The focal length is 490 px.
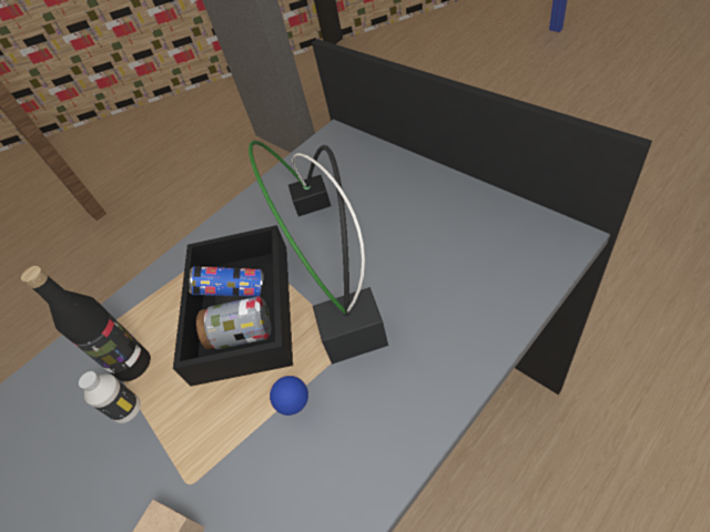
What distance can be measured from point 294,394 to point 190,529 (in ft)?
0.807

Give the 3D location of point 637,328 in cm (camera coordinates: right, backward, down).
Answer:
(95.0, -166.3, 21.1)

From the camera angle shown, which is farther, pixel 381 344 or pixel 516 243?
pixel 516 243

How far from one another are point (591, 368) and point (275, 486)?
3.968ft

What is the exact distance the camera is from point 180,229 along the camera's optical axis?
236.1 centimetres

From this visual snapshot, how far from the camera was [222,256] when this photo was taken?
1.093 metres

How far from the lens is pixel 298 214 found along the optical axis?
1.161 meters

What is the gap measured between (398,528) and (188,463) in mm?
817

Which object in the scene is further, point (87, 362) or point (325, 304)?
point (87, 362)

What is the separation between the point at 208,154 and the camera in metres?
2.702

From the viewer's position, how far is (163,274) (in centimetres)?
112.9

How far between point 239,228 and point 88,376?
0.473 metres

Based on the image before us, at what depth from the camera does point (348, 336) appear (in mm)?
855

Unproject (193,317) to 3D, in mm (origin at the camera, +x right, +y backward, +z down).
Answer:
(-322, -987, 103)

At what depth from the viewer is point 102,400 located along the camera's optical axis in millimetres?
845

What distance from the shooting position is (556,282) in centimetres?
93.9

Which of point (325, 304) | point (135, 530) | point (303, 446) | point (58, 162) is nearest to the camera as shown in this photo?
point (135, 530)
